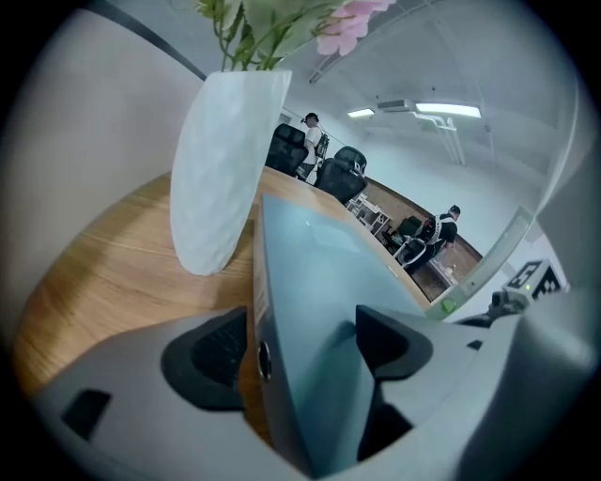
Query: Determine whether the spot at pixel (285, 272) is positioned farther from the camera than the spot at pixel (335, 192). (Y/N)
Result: N
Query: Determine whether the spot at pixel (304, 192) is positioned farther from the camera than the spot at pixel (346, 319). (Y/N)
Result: Y
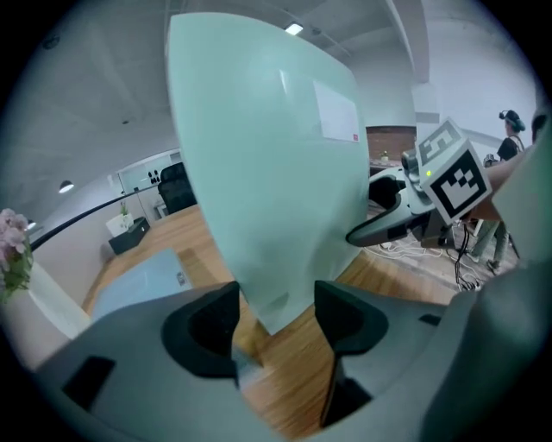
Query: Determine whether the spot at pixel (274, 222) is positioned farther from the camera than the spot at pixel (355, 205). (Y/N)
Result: N
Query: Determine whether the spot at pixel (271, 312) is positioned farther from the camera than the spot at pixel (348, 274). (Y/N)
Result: N
